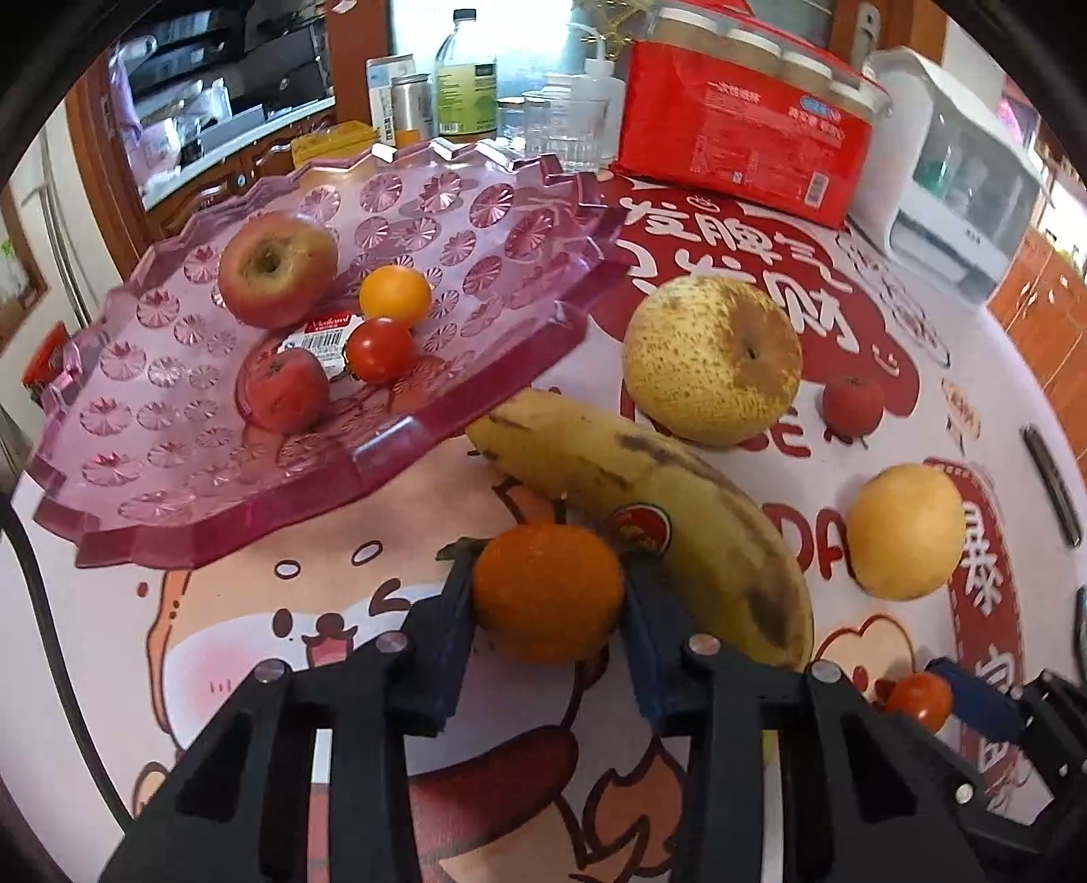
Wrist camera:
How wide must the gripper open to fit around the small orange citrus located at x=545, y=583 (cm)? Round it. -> 4
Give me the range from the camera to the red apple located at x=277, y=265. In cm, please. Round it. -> 15
